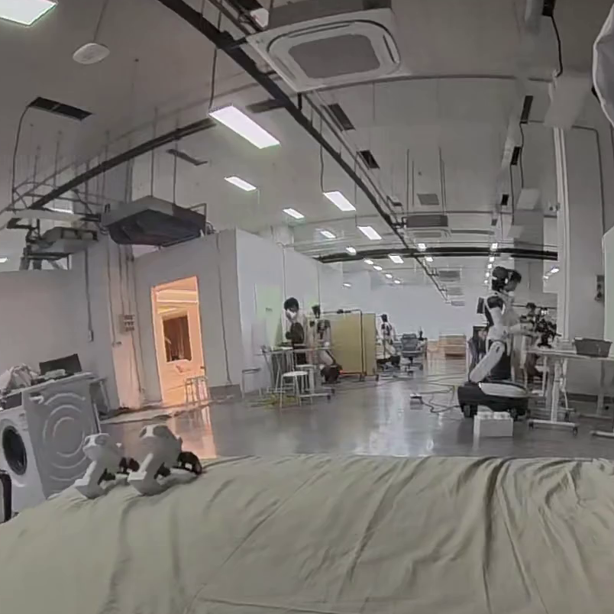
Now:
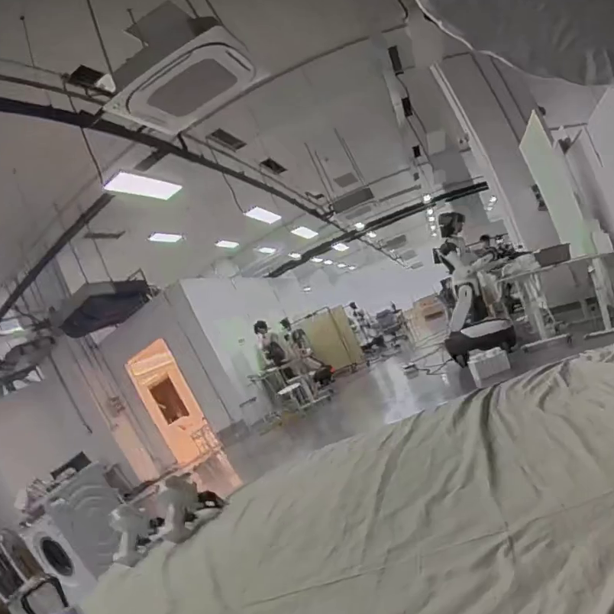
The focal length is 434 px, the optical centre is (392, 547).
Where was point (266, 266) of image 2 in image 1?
[320, 249]
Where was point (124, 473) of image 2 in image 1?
[108, 391]
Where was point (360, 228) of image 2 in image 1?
[422, 249]
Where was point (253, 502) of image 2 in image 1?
[233, 483]
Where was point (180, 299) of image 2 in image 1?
[229, 247]
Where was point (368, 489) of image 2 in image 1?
[357, 521]
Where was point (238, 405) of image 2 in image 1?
[241, 369]
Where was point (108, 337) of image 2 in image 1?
[148, 255]
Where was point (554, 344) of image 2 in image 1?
[559, 428]
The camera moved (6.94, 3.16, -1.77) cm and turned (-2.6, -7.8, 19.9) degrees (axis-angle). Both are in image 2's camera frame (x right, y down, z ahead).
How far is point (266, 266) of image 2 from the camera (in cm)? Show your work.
In image 1: (320, 249)
Lens distortion: too large to triangulate
Depth by eye ~ 644.5 cm
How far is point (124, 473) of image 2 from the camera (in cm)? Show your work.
In image 1: (108, 391)
Lens distortion: too large to triangulate
Depth by eye ~ 680.8 cm
